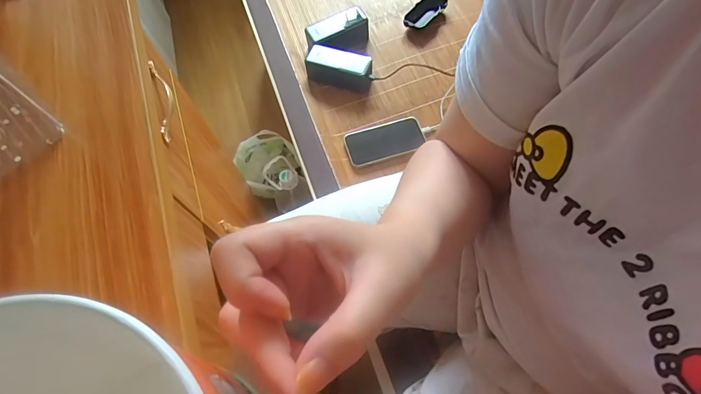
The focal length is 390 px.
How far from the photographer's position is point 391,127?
2.428 ft

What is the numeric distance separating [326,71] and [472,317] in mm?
556

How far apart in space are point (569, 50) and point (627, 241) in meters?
0.131

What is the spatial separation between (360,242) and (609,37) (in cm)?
18.0

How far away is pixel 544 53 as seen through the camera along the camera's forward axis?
10.40 inches

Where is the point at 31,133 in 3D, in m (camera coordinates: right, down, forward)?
(-0.287, -0.057, 0.348)

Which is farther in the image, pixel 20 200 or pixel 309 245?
pixel 20 200

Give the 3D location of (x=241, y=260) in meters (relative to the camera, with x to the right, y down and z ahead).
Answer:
(-0.047, 0.027, 0.167)

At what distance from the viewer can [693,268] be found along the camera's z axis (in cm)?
22.1

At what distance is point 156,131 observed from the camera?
18.06 inches

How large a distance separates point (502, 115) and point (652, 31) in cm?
12.0

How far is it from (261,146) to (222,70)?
76.0 cm

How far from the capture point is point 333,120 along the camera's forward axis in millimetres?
747

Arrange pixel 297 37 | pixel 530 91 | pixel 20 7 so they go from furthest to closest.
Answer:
pixel 297 37 > pixel 20 7 > pixel 530 91

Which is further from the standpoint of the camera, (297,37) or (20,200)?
(297,37)

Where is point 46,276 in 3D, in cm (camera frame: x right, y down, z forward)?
(-22.8, 6.0, 29.1)

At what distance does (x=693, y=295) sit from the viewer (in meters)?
0.223

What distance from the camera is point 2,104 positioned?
1.205ft

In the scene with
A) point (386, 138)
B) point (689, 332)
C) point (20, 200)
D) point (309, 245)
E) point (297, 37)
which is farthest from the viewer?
point (297, 37)

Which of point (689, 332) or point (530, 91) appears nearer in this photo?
point (689, 332)

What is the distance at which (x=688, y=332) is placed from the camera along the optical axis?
0.222 m

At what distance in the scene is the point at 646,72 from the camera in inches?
8.26

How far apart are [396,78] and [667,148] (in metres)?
0.594
